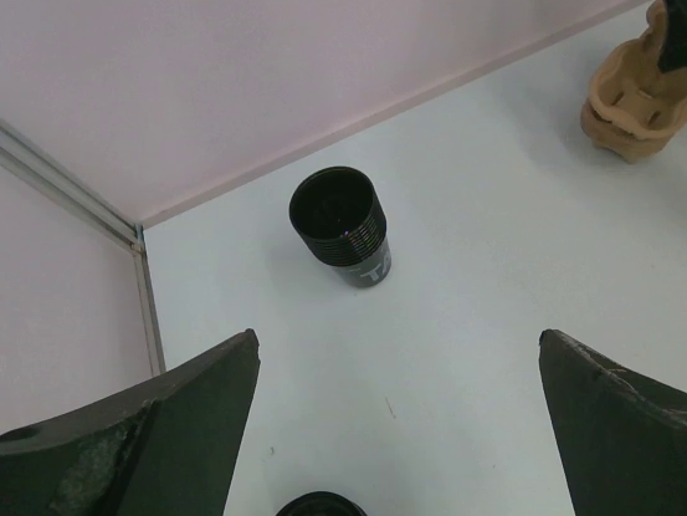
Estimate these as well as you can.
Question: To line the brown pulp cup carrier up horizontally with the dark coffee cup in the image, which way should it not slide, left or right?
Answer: right

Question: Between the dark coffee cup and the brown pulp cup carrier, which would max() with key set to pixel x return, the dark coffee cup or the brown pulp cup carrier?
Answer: the brown pulp cup carrier

